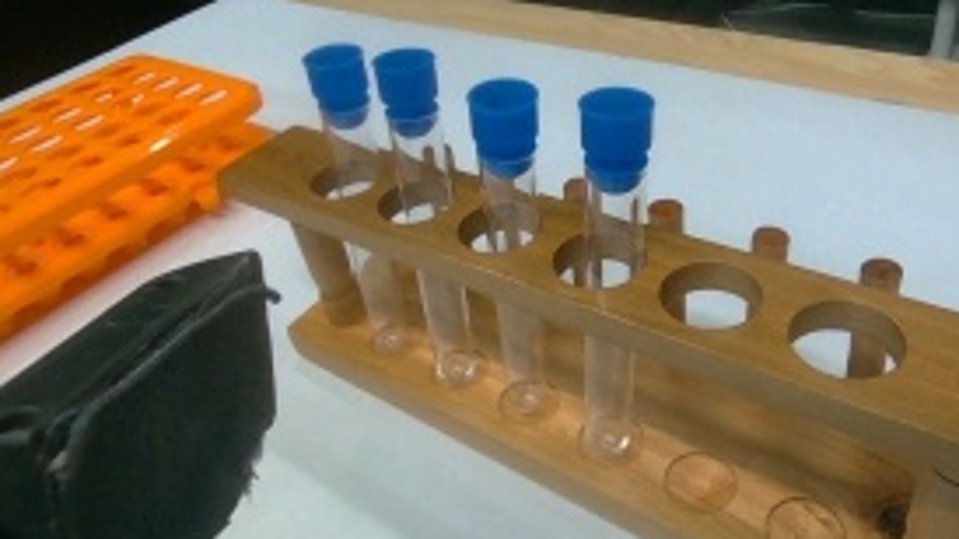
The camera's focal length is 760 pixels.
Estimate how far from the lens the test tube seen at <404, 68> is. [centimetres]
19.2 centimetres from the camera.
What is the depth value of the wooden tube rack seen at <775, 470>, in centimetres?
Roughly 21.4 centimetres.
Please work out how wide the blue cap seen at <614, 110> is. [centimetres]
I'd put it at 1.4 centimetres.
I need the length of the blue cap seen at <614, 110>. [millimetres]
Around 22 millimetres long.
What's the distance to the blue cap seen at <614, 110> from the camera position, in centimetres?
16.1 centimetres or so.
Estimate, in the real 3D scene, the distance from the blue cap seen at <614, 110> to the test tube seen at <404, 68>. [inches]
Roughly 2.4 inches.
